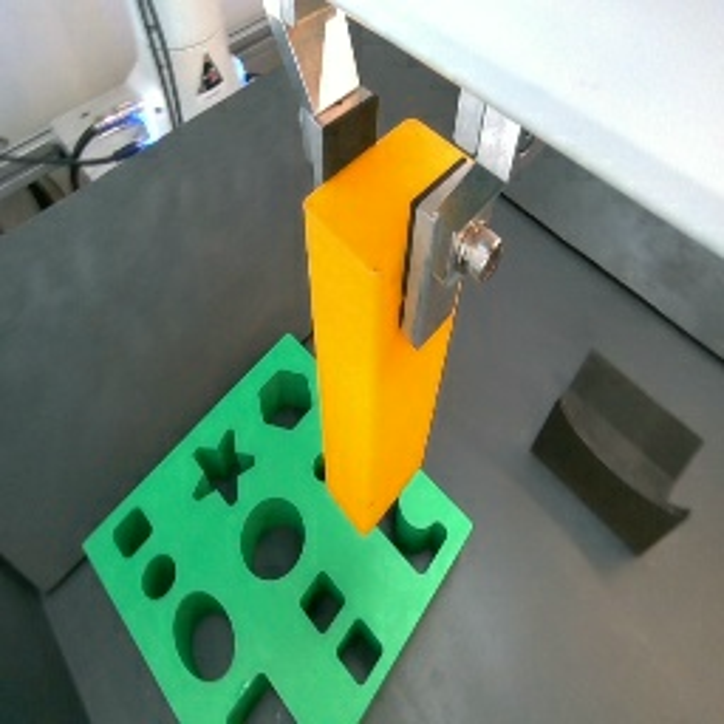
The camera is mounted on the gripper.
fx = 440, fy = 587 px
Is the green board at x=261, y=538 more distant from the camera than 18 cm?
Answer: Yep
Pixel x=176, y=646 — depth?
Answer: 33.3 cm
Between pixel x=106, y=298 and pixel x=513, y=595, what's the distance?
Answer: 41.9 cm
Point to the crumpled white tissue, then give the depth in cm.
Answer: No crumpled white tissue in view
